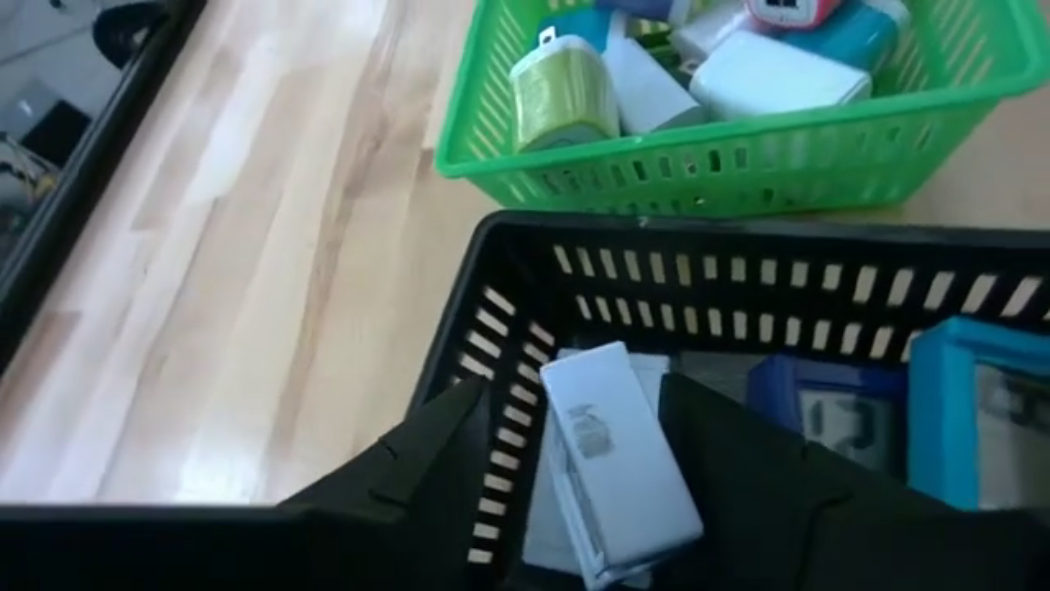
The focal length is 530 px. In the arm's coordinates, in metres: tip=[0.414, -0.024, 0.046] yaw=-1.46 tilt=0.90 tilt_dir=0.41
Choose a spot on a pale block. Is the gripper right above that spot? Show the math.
Pale block: at (619, 463)
Going straight down, the gripper lands at: (588, 404)
Offset right in the image ≈ 0.006 m
Offset up in the image ≈ -0.014 m
Image right, in the arm's axes = (cos(yaw), sin(yaw)) = (cos(-1.46), sin(-1.46)) = (0.111, -0.994)
Image up, in the arm's axes = (-sin(yaw), cos(yaw)) = (0.994, 0.111)
Move = offset right × image right + offset up × image up = 0.006 × (0.111, -0.994) + (-0.014) × (0.994, 0.111) = (-0.013, -0.008) m
New position = tip + move = (0.414, -0.024) + (-0.013, -0.008) = (0.401, -0.032) m
Length of the move = √((-0.013)² + (-0.008)²) = 0.015 m
Lined up (within 0.02 m)? 0.015 < 0.02, so yes
